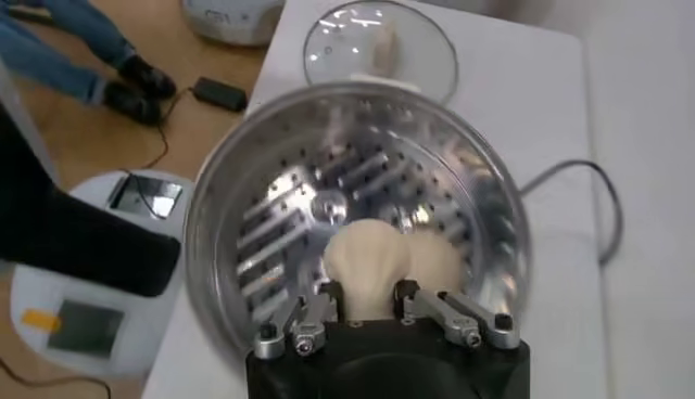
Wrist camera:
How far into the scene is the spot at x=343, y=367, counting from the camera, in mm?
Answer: Around 132 millimetres.
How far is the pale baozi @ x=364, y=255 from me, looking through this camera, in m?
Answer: Around 0.233 metres.
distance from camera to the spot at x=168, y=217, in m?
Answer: Around 1.059 metres.
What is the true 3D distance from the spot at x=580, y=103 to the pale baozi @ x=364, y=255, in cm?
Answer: Around 61.4 centimetres.
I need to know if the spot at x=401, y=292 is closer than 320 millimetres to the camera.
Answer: Yes.
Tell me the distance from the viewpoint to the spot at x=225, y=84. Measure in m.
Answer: Around 1.474 metres.
